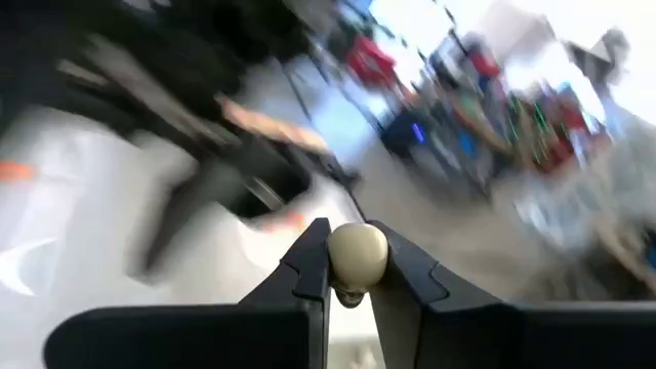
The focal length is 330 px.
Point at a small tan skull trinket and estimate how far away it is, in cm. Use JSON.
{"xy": [356, 258], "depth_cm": 8.1}
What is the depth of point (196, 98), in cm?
15.9
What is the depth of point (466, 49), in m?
3.58
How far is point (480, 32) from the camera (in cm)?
354.6
